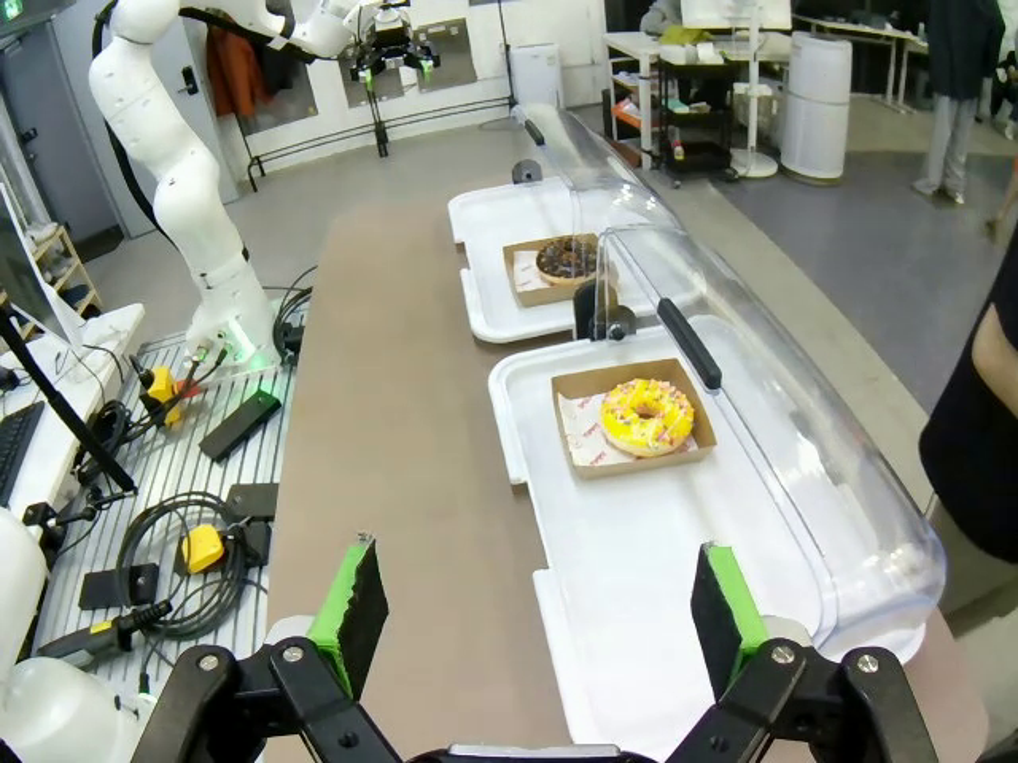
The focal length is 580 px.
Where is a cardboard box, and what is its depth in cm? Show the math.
Location: (584, 385)
Edge pixels: (559, 430), (702, 407)
Span in the image = √((702 - 559)² + (430 - 407)²) = 145 px
True span ≈ 14.9 cm
Depth = focal length × true span / span in the image = 580 × 14.9 / 145 = 59.6 cm
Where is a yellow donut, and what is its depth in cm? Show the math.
Location: (644, 414)
Edge pixels: (602, 418), (694, 418)
Span in the image = 694 - 602 = 92 px
True span ≈ 9.2 cm
Depth = focal length × true span / span in the image = 580 × 9.2 / 92 = 58.0 cm
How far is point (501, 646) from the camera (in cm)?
44.7
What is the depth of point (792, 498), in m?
0.29
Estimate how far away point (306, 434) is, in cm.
65.8
